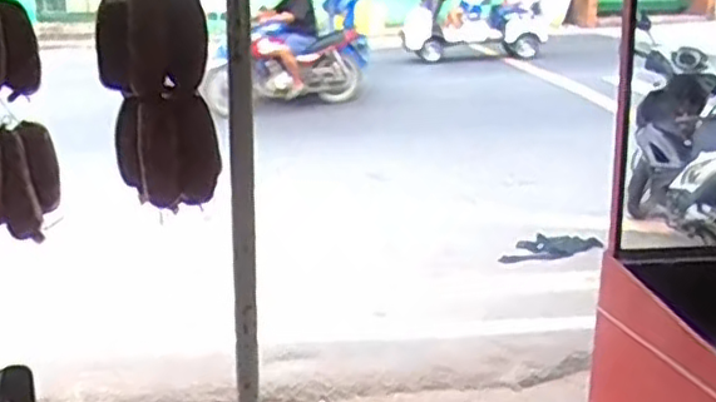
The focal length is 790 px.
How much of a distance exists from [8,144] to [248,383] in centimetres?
28.1

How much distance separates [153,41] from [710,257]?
4.036 ft

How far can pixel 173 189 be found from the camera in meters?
0.610

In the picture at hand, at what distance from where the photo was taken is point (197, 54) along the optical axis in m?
0.601

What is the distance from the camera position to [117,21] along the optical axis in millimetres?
587

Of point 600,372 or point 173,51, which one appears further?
point 600,372

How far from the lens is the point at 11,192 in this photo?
60.9 cm

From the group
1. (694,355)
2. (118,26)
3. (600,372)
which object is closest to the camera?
(118,26)

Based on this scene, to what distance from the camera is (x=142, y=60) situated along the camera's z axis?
1.941 ft

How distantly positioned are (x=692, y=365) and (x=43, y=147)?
970mm

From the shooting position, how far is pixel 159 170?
60.6 centimetres

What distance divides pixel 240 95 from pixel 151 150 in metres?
0.084

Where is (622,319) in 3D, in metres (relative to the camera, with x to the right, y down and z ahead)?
(0.477, 0.215, 1.414)

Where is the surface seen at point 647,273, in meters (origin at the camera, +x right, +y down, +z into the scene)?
(0.559, 0.140, 1.514)

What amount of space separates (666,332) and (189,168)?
0.907 m

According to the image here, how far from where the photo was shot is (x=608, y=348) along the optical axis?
4.904 ft

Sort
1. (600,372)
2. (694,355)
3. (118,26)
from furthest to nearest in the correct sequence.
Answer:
(600,372), (694,355), (118,26)

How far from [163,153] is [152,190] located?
0.030 m

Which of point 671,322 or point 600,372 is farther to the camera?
point 600,372

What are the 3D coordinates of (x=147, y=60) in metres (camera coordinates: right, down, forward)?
(-0.157, -0.105, 0.592)

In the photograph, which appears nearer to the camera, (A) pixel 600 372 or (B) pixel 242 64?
(B) pixel 242 64

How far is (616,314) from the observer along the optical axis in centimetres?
143.3

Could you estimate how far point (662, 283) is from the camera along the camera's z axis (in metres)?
1.516
